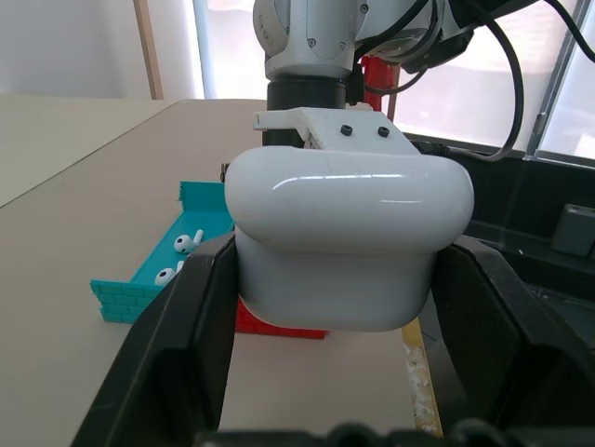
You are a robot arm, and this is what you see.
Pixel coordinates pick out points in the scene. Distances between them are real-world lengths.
How far is point (216, 418) located from point (485, 304)? Reply in plain English. Around 6cm.
Checking: how far is point (216, 418) from my camera right now? Reply in plain English. Roughly 7cm from the viewpoint.
Estimate the distance from the camera to point (59, 198). Reply in plain English. It's 40cm away.
Give me the range from the camera to point (485, 304). Reply in plain English. It's roughly 7cm from the lens.
Next: point (361, 324) or point (323, 110), which is closer to the camera? Reply in plain English. Pretty sure it's point (361, 324).
From the camera's viewpoint, is point (264, 234) closer in than point (335, 413)? Reply YES or NO. YES
Compute the norm of the vector from point (361, 324) to point (264, 234). Reply in plain English. They're about 4cm apart.
Next, the distance between point (323, 110) and point (59, 198). Reply in plain English. ~37cm
